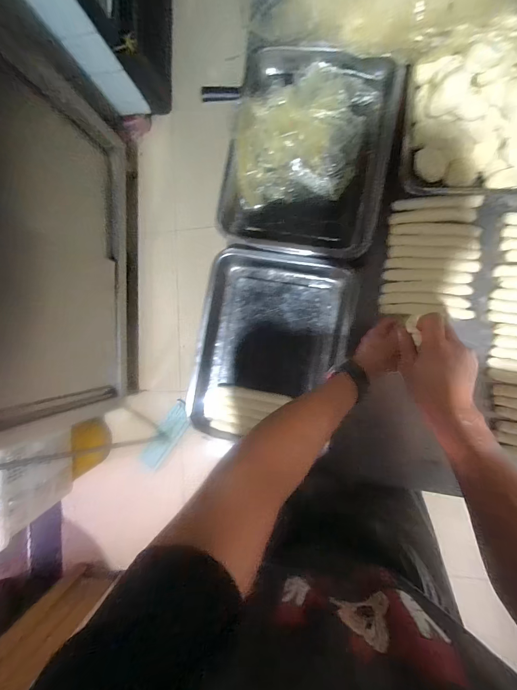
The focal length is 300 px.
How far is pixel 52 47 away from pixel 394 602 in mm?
1552

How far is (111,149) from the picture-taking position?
1.218 metres

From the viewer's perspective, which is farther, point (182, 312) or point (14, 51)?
point (182, 312)

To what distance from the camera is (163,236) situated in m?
1.465

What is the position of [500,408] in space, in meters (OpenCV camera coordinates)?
(0.439, 0.115, 0.554)

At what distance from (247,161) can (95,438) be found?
50.17 inches

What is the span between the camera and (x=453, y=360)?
38.2 cm

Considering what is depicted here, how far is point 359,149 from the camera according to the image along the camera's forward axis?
0.576 m

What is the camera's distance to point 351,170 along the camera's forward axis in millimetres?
579

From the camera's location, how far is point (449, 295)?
1.839ft

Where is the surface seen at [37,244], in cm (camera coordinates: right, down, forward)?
(-74.6, -33.9, 102.8)

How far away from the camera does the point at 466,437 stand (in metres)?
0.374

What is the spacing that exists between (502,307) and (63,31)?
1520mm

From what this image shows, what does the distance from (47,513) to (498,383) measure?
2225 millimetres

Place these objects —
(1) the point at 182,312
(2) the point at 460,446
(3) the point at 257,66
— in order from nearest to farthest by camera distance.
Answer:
(2) the point at 460,446, (3) the point at 257,66, (1) the point at 182,312

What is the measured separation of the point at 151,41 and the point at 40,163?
730 millimetres

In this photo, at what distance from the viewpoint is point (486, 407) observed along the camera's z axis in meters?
0.562

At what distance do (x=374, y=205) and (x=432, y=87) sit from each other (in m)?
0.216

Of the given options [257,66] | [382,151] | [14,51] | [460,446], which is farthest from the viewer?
[14,51]

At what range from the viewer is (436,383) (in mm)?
388

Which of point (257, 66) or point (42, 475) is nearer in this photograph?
point (257, 66)

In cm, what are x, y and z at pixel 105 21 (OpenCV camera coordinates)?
(-50.6, -106.7, 100.6)

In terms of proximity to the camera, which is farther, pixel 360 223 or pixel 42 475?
pixel 42 475
